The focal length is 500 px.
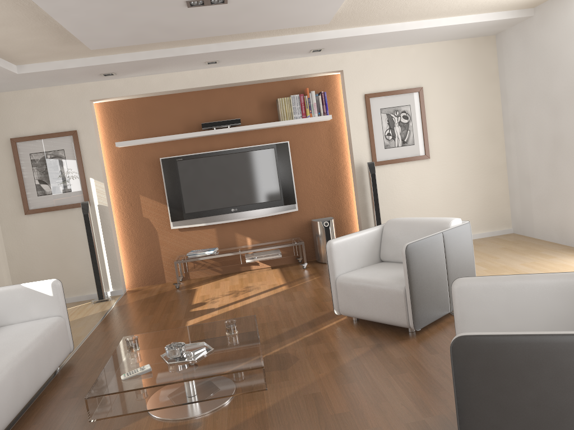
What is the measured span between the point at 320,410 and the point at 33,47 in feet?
12.6

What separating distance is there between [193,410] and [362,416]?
0.95m

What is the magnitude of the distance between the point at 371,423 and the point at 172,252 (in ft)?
14.0

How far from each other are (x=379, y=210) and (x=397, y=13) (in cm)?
224

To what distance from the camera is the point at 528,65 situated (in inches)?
221

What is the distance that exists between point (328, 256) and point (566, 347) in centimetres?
237

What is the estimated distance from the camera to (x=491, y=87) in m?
6.24

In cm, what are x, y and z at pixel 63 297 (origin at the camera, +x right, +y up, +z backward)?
(-174, -64, -386)

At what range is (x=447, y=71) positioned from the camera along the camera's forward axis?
242 inches

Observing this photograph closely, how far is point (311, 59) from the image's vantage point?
19.5ft

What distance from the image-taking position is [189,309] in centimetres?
489

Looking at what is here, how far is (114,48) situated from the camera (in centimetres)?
472

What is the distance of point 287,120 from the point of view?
6.05 meters

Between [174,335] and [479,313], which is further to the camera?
[174,335]

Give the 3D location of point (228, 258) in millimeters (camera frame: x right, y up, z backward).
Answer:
(-746, -553, -6327)

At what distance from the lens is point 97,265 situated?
5.69m

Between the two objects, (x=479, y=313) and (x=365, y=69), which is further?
(x=365, y=69)

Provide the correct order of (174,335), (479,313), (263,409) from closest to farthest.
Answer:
(479,313), (263,409), (174,335)

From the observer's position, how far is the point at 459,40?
614 centimetres

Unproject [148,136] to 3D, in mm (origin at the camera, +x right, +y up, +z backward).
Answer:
(-1689, 963, -6076)

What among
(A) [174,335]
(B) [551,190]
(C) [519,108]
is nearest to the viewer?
(A) [174,335]

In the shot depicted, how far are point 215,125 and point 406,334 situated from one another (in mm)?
3577

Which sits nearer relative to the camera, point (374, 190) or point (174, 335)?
point (174, 335)
